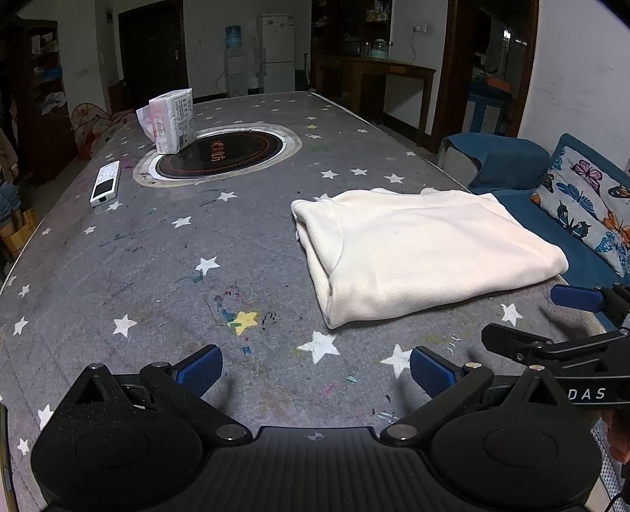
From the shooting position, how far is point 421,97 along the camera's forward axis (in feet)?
7.136

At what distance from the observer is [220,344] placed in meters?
0.198

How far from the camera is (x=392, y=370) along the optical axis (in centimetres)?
18.7

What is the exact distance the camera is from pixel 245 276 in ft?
0.812

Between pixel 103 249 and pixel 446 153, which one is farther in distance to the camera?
pixel 446 153

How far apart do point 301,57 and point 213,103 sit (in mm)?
4049

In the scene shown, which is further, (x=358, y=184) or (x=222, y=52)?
(x=222, y=52)

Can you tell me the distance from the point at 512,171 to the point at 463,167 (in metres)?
0.270

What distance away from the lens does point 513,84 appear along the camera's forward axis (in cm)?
231.0

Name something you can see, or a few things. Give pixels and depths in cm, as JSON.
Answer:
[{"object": "round black cooktop", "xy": [218, 153], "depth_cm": 47.4}, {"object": "white remote", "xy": [105, 188], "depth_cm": 36.5}, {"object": "grey star-patterned table", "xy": [165, 268], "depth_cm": 25.2}, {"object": "cream garment", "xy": [417, 252], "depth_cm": 23.4}, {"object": "tissue pack", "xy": [173, 119], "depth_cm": 44.3}]

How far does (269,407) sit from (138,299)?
152 mm

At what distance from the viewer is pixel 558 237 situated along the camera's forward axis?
876 millimetres

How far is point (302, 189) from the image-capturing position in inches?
14.17

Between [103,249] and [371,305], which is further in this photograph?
[103,249]

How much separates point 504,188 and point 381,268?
127.0cm

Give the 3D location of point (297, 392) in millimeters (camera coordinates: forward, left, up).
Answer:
(175, 13, -73)

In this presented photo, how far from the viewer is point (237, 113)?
68.7 cm

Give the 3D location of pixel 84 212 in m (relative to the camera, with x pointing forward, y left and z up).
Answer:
(0.341, 0.361, 0.100)
